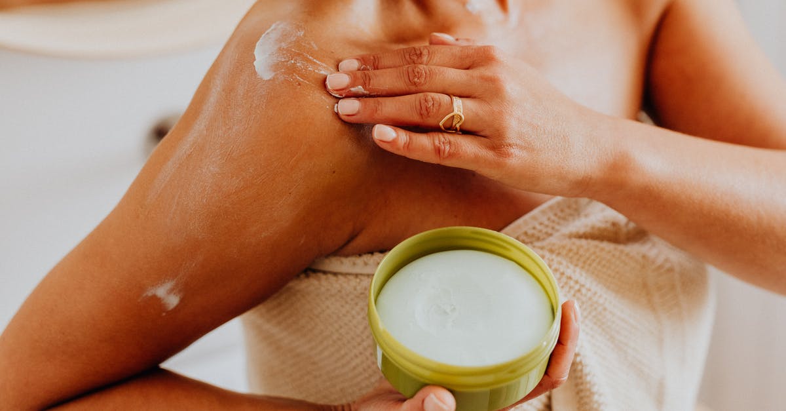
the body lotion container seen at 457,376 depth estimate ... 53.7 centimeters
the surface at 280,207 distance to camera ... 61.5 centimeters
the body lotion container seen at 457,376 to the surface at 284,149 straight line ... 16.9 centimeters
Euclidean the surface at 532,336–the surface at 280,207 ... 16.8 centimeters
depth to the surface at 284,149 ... 60.6 centimeters
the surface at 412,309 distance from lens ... 56.8 centimeters
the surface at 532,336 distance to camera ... 55.7 centimeters
